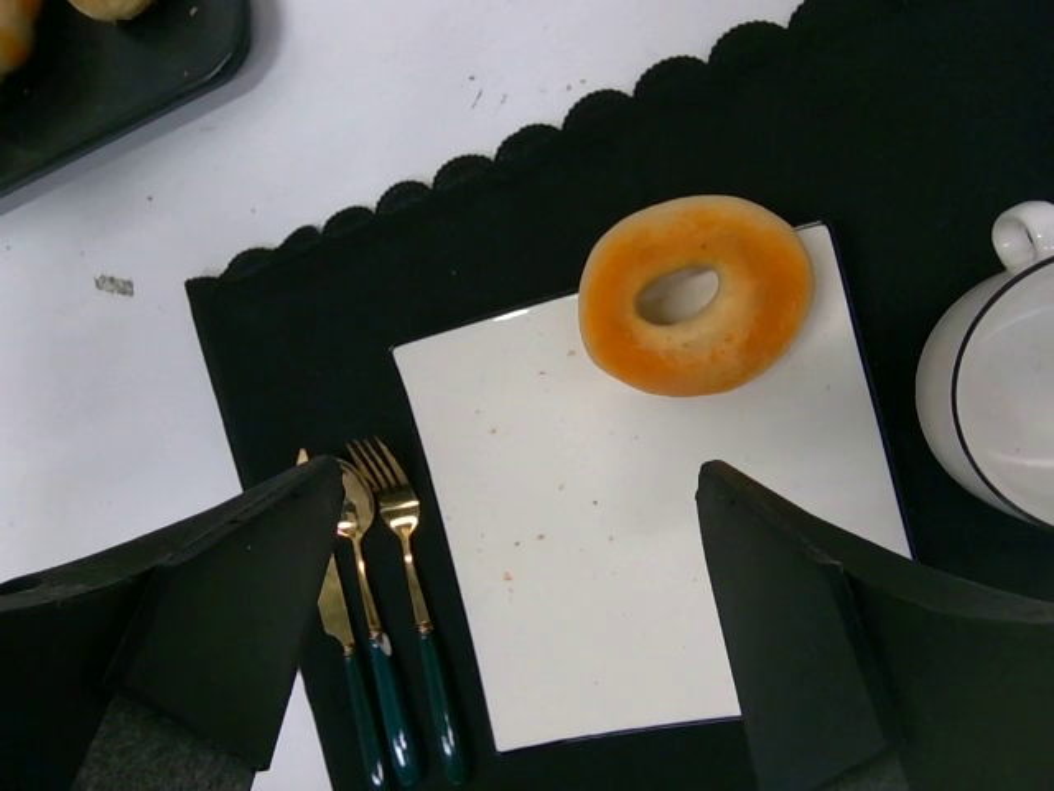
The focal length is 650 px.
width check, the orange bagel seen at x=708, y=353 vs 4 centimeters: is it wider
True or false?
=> true
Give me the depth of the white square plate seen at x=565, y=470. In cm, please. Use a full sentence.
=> The white square plate seen at x=565, y=470 sits 32.0 centimeters from the camera.
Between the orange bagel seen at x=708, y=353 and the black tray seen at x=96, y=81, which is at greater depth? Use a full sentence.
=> Of the orange bagel seen at x=708, y=353 and the black tray seen at x=96, y=81, the one sitting further away is the black tray.
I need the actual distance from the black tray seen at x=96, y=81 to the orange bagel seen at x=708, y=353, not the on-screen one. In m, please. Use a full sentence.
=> Measured in 3D, the distance from the black tray seen at x=96, y=81 to the orange bagel seen at x=708, y=353 is 0.410 meters.
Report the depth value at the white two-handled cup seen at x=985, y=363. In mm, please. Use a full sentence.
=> The white two-handled cup seen at x=985, y=363 has a depth from the camera of 258 millimeters.
